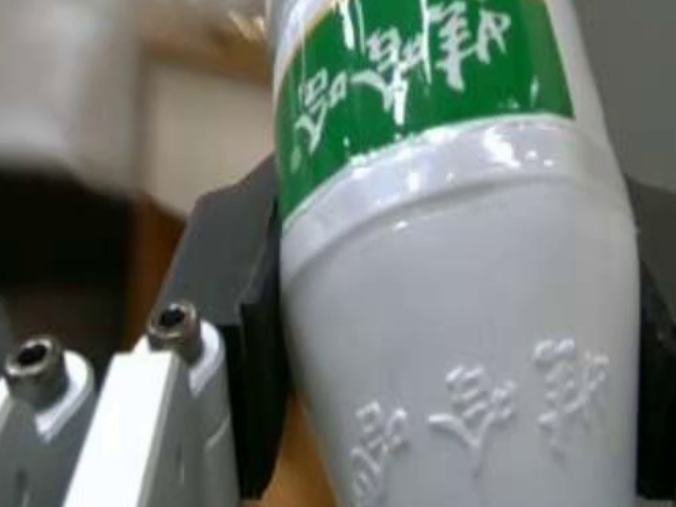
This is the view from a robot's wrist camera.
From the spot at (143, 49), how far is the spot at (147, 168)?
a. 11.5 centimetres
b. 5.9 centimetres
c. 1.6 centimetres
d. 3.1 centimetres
a.
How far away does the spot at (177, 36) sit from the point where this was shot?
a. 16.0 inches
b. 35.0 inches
b.
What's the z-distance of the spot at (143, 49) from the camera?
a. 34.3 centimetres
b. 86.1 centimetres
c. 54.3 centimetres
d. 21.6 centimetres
b.
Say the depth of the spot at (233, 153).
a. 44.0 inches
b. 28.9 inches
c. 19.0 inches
b.
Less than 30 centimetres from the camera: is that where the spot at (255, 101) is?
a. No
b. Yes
a.
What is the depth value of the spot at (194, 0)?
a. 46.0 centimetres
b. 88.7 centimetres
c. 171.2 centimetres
b.
